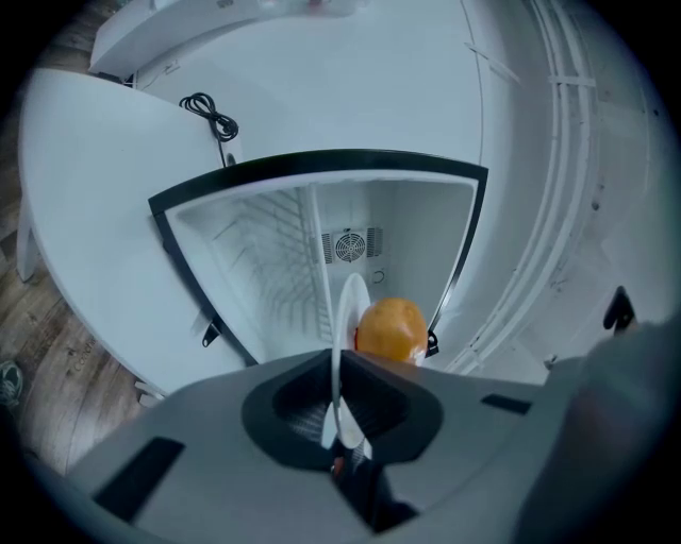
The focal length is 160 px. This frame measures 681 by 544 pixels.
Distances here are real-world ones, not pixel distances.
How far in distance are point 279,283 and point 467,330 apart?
2.475 m

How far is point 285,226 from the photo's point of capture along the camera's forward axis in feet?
1.203

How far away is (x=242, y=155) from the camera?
0.339m

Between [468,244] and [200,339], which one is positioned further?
[468,244]

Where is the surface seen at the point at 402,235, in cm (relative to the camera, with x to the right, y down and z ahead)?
(16.4, -9.8, 39.9)

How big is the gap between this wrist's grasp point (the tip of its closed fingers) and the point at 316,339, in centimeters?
31.8

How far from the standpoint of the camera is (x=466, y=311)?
1.675 meters

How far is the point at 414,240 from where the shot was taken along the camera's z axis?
14.15 inches

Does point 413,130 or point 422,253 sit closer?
point 422,253

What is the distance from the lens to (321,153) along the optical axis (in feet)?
0.448

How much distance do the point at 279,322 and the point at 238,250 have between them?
24.0 cm

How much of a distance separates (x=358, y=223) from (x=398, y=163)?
0.250 m

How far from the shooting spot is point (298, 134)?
34.6 cm

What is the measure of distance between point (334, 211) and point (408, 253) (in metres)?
0.213

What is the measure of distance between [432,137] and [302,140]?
45.2 cm

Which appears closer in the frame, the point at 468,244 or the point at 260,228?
the point at 468,244

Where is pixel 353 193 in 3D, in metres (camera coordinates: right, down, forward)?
(0.033, -0.187, 0.357)

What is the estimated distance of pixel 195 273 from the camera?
0.171 metres

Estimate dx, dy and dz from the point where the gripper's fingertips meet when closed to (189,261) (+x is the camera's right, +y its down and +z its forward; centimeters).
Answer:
(-20.0, -6.7, 5.2)

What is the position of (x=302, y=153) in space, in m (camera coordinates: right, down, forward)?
(-0.036, -0.117, 0.134)

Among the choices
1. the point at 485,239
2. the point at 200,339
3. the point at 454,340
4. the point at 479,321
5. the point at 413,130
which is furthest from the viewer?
the point at 454,340

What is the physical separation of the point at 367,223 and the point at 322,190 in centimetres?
14.1

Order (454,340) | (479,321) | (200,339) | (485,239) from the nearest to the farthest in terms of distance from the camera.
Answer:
(200,339)
(485,239)
(479,321)
(454,340)

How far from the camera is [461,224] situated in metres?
0.225

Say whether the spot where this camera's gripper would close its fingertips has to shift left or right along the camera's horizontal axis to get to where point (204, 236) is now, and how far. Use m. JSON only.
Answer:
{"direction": "left", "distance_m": 0.202}

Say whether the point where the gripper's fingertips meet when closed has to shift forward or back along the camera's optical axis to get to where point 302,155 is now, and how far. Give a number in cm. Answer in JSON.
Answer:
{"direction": "forward", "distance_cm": 2.4}

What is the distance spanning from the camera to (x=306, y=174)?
0.478 feet
